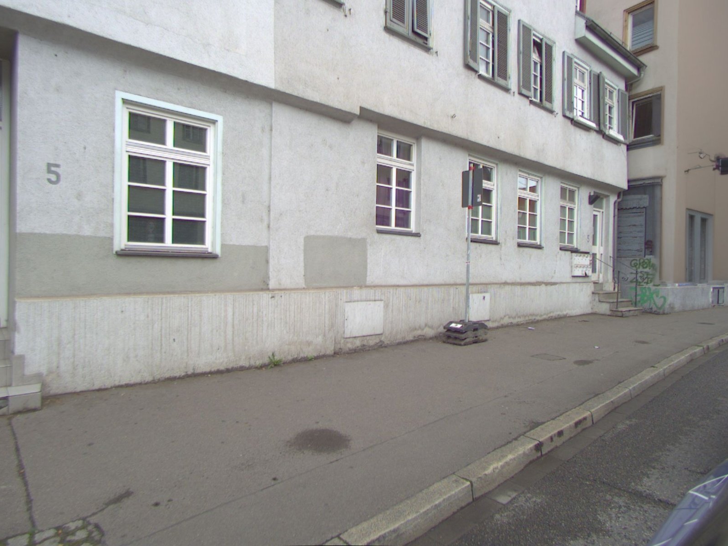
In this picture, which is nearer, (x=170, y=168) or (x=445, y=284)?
(x=170, y=168)

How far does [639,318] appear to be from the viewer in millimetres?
11697

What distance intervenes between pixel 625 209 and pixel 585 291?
4010 mm

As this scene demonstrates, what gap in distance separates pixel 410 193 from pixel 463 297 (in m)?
2.20

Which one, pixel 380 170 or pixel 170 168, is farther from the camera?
pixel 380 170

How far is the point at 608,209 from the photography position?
45.9 ft

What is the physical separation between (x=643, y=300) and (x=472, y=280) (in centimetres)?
817

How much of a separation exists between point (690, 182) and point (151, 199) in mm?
15255

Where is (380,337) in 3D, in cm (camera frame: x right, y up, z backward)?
(25, -99, -722)

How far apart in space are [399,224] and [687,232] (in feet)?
36.9

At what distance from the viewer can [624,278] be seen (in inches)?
580

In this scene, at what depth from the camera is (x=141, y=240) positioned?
4989 millimetres

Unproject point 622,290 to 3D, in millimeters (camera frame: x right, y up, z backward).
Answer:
(7539, -494, -13661)

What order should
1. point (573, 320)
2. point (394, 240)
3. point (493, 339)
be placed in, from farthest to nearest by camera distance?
point (573, 320) > point (493, 339) > point (394, 240)

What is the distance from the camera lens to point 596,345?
25.9 ft

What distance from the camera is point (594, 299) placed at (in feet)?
42.4

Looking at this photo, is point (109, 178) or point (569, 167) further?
point (569, 167)

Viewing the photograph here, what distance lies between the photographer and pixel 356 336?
6910 mm

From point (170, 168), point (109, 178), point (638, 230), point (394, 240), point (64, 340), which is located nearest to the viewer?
point (64, 340)

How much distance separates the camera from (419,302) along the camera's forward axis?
25.9 ft

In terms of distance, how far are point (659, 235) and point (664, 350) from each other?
7.63 meters

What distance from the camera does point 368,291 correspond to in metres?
7.07

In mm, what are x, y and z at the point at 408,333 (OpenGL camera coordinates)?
(752, -985, -7723)
